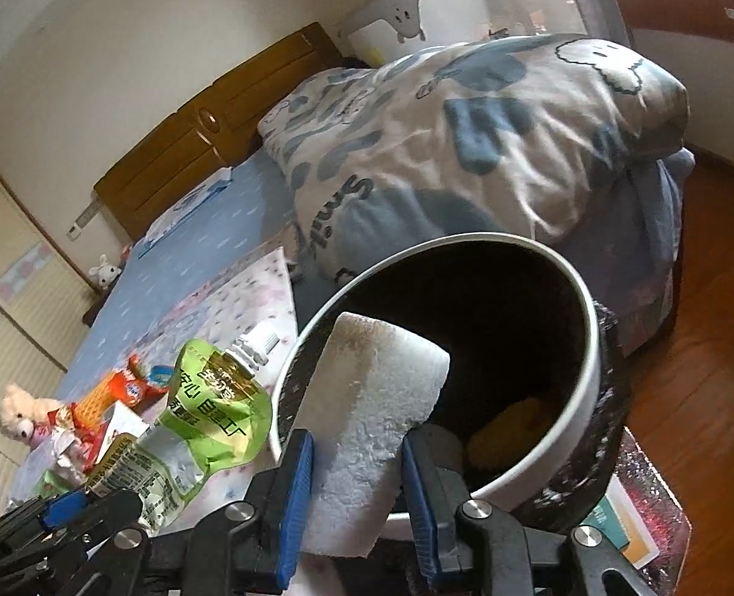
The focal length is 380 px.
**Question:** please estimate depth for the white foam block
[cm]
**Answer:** 10.8cm

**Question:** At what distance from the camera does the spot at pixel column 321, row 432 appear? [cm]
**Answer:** 11.2cm

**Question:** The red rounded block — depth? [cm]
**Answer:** not visible

